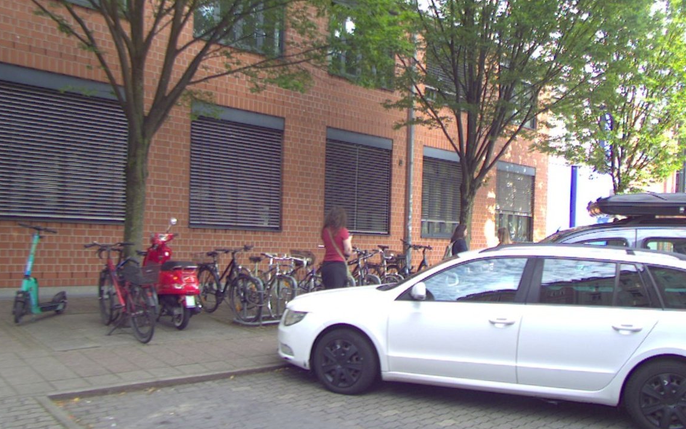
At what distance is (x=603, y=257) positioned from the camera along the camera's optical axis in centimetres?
523

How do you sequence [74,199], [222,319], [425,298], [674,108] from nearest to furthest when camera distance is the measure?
1. [425,298]
2. [222,319]
3. [74,199]
4. [674,108]

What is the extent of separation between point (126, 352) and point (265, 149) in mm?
7787

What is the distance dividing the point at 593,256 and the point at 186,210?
8.75 metres

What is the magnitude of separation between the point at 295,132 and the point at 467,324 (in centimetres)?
947

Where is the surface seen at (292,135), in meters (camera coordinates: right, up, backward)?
(-1.17, 1.74, -13.95)

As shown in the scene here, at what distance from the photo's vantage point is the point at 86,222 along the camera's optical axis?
10.8 metres

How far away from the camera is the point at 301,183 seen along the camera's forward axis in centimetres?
1413

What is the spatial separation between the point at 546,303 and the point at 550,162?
779 inches

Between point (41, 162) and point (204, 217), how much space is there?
10.8 feet

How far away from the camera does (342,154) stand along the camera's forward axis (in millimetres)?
15168

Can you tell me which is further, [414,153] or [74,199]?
[414,153]

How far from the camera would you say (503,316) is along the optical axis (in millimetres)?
5199

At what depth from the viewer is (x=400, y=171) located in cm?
1643

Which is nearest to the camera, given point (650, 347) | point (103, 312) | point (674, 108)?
point (650, 347)

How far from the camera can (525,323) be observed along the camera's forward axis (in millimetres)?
5127

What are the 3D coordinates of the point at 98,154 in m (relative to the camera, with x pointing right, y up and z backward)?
(-4.55, 1.07, -11.09)

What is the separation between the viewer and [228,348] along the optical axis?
683cm

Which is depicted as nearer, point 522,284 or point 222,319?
point 522,284

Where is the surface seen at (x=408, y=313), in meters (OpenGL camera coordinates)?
(0.60, -0.88, -5.47)

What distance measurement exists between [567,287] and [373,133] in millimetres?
11028

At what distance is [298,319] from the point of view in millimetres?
5954

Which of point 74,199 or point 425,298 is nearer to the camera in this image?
point 425,298
